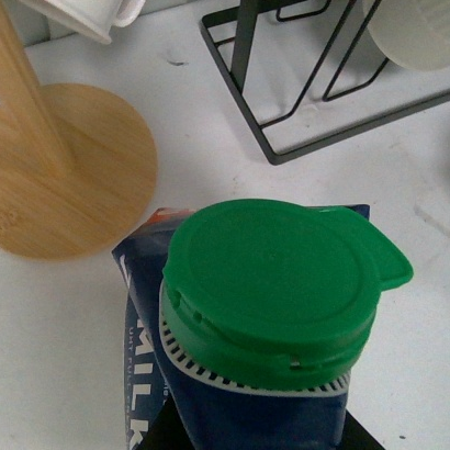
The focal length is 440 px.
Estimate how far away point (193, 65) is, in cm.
32.6
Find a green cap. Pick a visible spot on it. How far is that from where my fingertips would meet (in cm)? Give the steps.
Where the fingertips would meet: at (226, 303), depth ≈ 10.2 cm
Green cap: at (274, 283), depth ≈ 6.3 cm
Forward = object depth - fingertip depth = 6.3 - 10.2 = -3.9 cm
Right of the fingertips ≈ 0.4 cm
Down from the fingertips ≈ -1.1 cm
Straight-line distance = sqrt(forward^2 + right^2 + down^2) = sqrt((-3.9)^2 + 0.4^2 + (-1.1)^2) = 4.1 cm
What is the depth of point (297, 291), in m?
0.06
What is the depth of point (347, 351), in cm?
6.0
